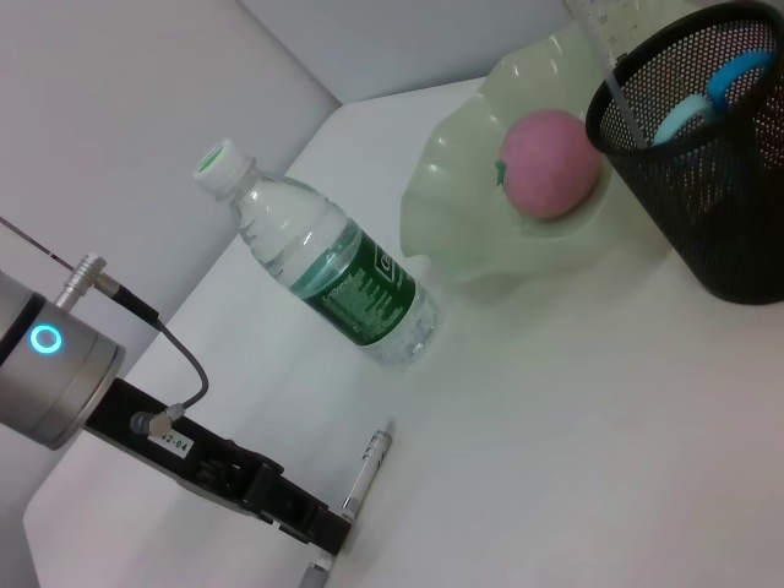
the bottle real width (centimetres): 6
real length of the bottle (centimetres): 18
